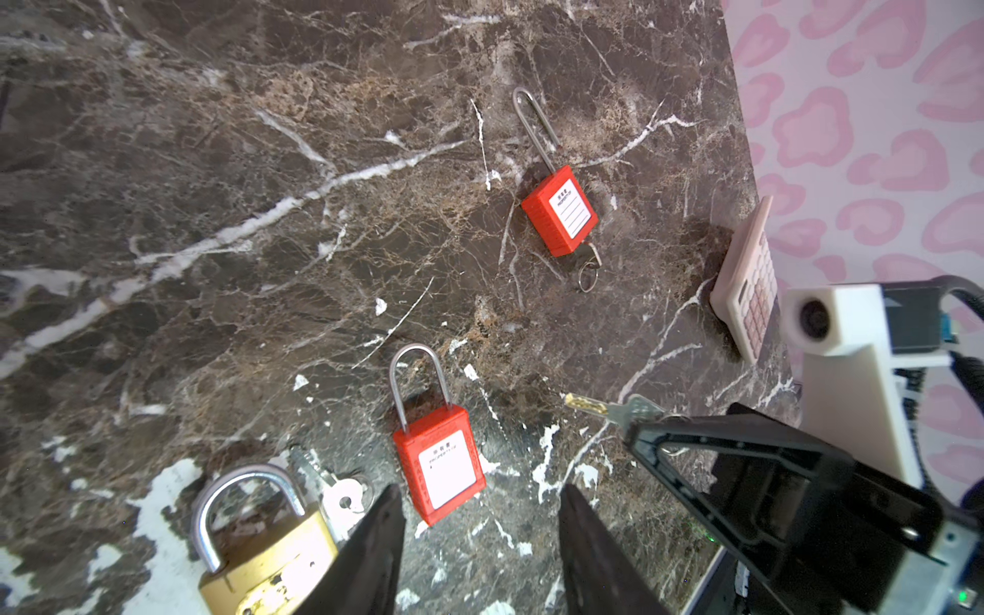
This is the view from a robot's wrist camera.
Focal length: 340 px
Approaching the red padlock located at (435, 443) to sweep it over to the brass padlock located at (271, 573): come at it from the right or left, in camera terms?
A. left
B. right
B
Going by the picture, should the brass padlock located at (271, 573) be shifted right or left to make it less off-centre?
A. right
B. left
A
